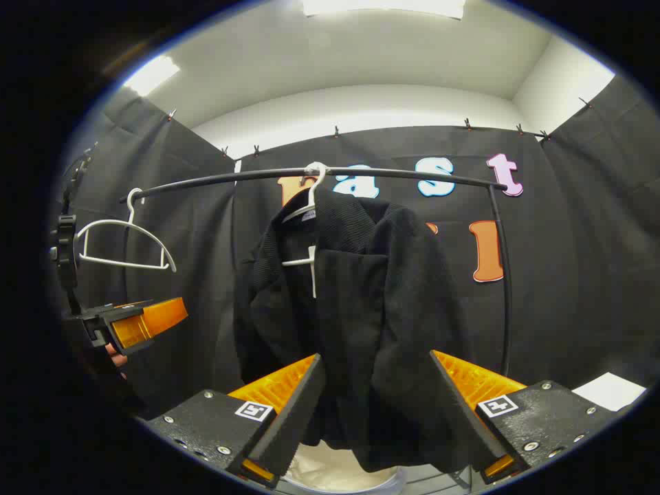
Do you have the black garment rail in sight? yes
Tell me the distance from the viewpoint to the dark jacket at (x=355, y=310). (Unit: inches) 10.7 inches
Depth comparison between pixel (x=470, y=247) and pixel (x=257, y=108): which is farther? pixel (x=257, y=108)
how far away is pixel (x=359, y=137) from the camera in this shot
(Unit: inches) 49.0 inches
